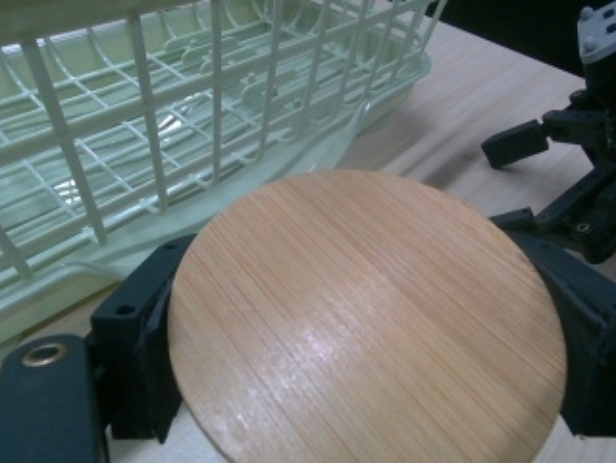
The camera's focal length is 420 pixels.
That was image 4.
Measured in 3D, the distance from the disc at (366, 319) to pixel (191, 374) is 3 cm.
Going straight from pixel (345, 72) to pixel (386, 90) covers 5 cm.
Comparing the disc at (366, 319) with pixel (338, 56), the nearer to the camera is the disc at (366, 319).
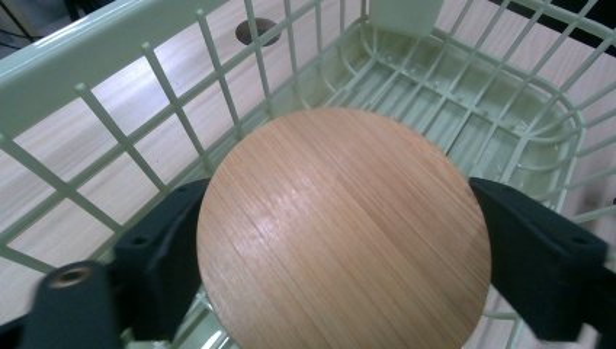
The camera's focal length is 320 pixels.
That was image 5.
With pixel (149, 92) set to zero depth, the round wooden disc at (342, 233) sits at -22 cm.
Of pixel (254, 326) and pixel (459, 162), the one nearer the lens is pixel (254, 326).
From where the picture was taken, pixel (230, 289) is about 6 cm away.
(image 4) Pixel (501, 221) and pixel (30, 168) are 27 cm apart.
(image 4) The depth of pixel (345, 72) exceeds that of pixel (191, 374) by 18 cm.
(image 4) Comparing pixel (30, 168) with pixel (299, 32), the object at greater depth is pixel (299, 32).
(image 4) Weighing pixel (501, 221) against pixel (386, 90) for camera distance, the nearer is pixel (501, 221).
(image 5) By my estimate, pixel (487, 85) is 26 cm from the camera.
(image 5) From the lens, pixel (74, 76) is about 11 cm away.
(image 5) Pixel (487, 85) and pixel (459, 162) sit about 7 cm from each other.
